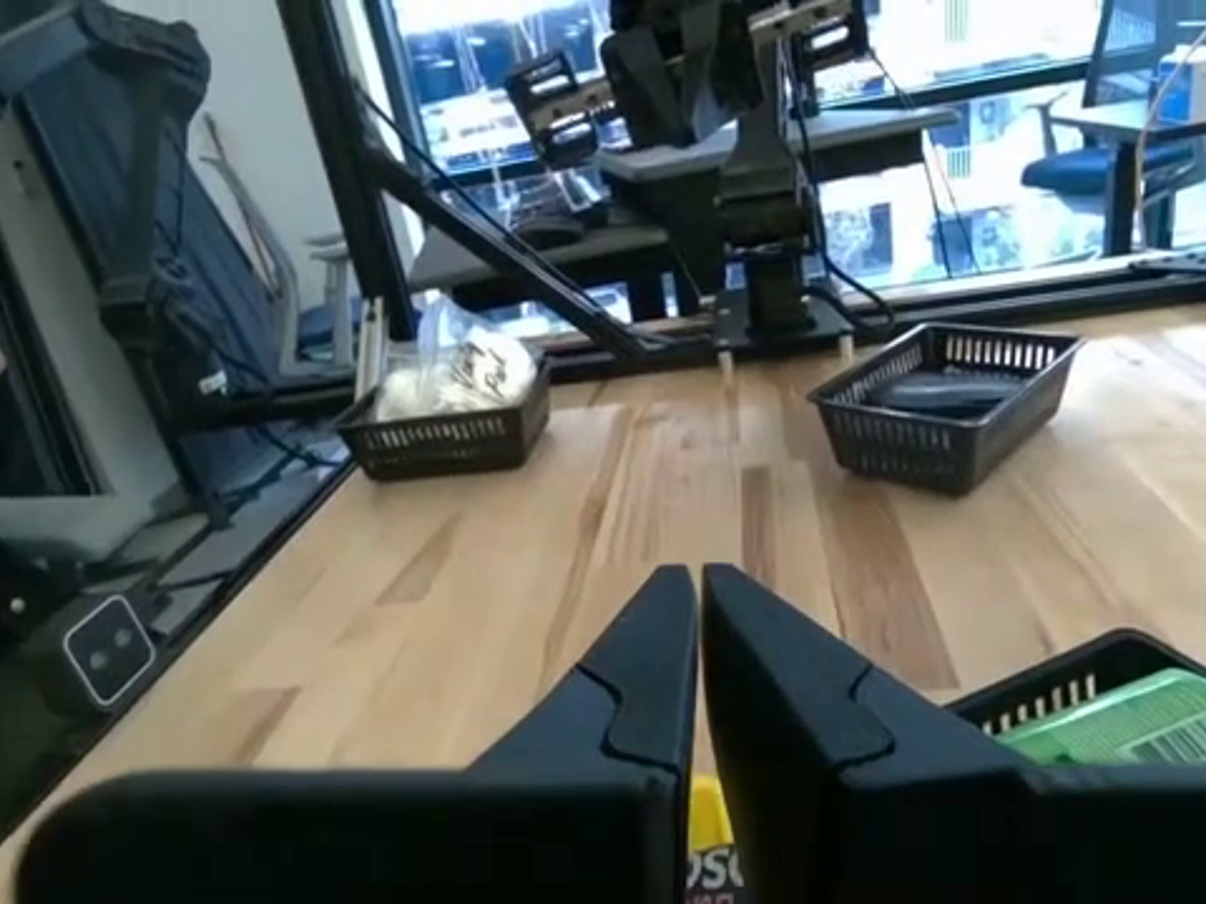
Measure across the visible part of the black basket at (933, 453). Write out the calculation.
Actual size ≈ 15.2 cm
Edge pixels: (810, 395), (1050, 418)
Apparent size = √((1050 - 810)² + (418 - 395)²) = 241 px
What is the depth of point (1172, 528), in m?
0.404
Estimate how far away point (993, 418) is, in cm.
43.9
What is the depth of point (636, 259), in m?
1.099
